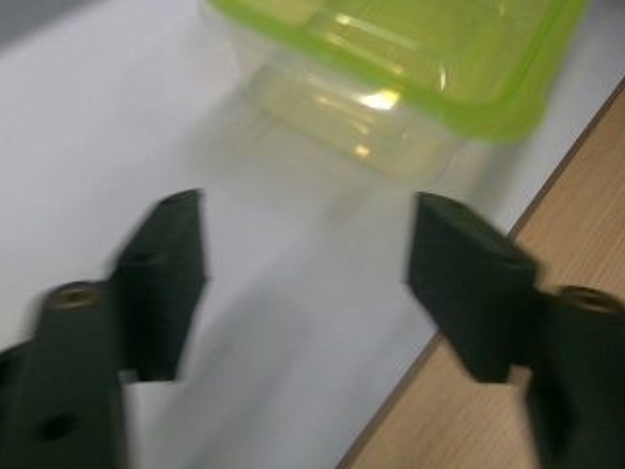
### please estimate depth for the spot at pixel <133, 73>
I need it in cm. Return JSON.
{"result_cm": 17.6}

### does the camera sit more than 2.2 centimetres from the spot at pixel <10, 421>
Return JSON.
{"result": true}

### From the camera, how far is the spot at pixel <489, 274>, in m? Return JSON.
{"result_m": 0.080}

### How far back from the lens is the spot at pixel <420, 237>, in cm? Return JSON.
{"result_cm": 10.3}

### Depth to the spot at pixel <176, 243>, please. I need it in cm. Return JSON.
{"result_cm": 8.1}

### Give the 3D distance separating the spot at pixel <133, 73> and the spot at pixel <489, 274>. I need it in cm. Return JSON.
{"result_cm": 16.4}

